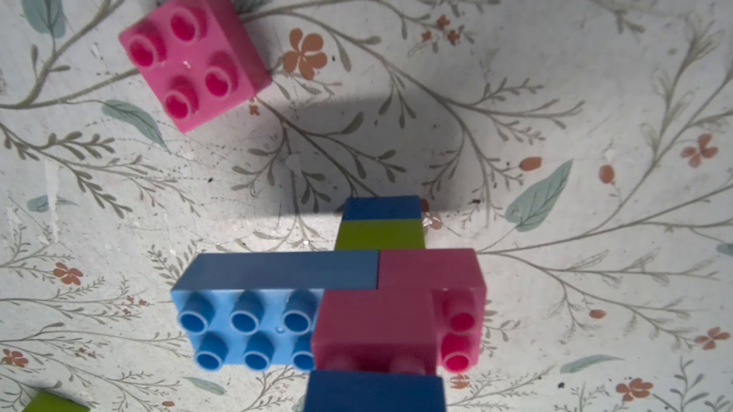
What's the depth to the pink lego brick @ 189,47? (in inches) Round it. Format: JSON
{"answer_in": 4}
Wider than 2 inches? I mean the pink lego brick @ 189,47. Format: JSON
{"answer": false}
